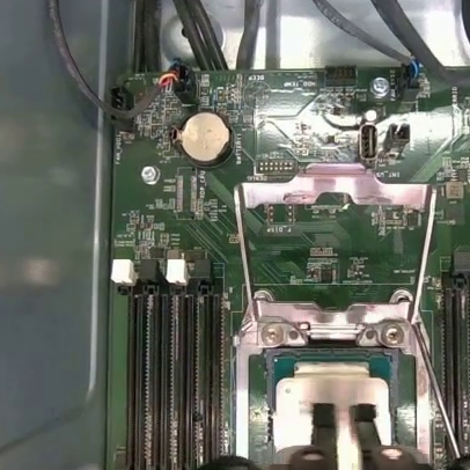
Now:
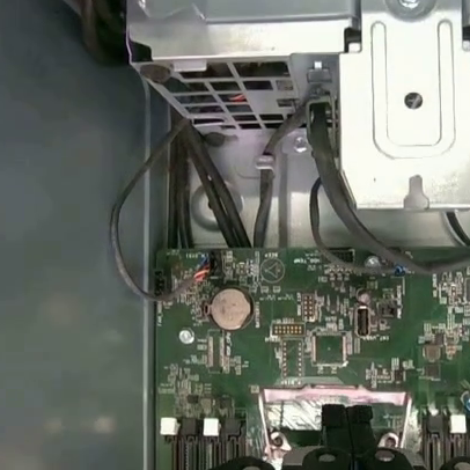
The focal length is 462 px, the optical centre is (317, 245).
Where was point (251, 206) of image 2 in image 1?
[234, 40]
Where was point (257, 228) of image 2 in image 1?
[240, 56]
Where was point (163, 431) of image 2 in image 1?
[116, 279]
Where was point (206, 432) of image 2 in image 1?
[170, 278]
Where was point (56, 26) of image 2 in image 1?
out of view
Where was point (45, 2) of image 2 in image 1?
out of view
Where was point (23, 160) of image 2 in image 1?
out of view
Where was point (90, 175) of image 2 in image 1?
out of view
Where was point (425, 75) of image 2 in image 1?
out of view
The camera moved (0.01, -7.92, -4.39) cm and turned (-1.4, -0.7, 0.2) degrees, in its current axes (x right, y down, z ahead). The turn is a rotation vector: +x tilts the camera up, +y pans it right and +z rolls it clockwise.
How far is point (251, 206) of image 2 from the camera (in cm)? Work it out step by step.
Match in image 1: (234, 40)
Lens distortion: small
Without the rotation = (234, 40) rotated by (1.4, 0.7, -0.2) degrees = (238, 27)
Disparity in y = 27 − 206 = -179 px
Pixels from centre = 27 − 245 = -218 px
Depth = (focal length × move down − pixels from centre × move ahead) / disparity = (462 × (-7.92) − (-218) × (-4.39)) / (-179) = (-3659.04 − 957.02) / (-179) = -4616.06 / (-179) = 25.8 cm
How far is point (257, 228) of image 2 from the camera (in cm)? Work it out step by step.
Match in image 1: (240, 56)
Lens distortion: small
Without the rotation = (240, 56) rotated by (1.4, 0.7, -0.2) degrees = (244, 43)
Disparity in y = 43 − 228 = -185 px
Pixels from centre = 43 − 245 = -202 px
Depth = (focal length × move down − pixels from centre × move ahead) / disparity = (462 × (-7.92) − (-202) × (-4.39)) / (-185) = (-3659.04 − 886.78) / (-185) = -4545.82 / (-185) = 24.6 cm
